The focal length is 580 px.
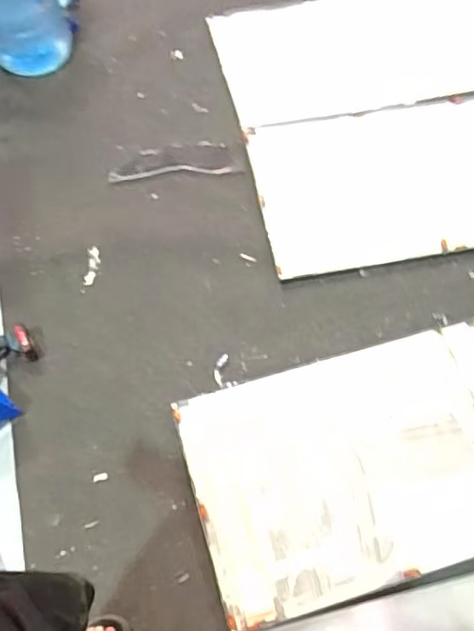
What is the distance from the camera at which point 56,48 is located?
1.99 m

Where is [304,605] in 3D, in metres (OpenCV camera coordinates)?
(0.145, 0.635, 1.192)

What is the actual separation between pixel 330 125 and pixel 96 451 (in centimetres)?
120.0

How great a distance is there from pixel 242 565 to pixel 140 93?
146.6 centimetres

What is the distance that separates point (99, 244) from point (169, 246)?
0.20 m

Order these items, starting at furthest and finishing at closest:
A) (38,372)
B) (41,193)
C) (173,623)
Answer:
(41,193) > (38,372) > (173,623)

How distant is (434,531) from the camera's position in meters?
1.26

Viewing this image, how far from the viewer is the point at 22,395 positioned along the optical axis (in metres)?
1.48

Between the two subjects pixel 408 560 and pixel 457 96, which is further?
pixel 457 96

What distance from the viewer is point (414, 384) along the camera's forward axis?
4.663ft

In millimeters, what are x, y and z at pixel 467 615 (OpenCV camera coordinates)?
(506, 658, 1174)

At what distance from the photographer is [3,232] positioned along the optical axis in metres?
1.75

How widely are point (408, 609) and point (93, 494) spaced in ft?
2.55

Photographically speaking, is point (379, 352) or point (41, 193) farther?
point (41, 193)

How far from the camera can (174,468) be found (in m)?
1.38

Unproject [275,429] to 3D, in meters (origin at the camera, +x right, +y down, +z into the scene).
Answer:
(0.095, 0.285, 1.409)

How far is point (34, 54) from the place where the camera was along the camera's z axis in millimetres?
1993

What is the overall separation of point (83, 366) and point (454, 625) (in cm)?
108.6

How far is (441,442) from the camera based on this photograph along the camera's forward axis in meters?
1.36

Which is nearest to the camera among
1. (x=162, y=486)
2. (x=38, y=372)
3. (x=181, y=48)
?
(x=162, y=486)

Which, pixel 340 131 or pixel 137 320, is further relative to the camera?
pixel 340 131

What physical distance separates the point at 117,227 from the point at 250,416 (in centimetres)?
67.1

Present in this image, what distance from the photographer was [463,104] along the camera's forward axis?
6.071 feet
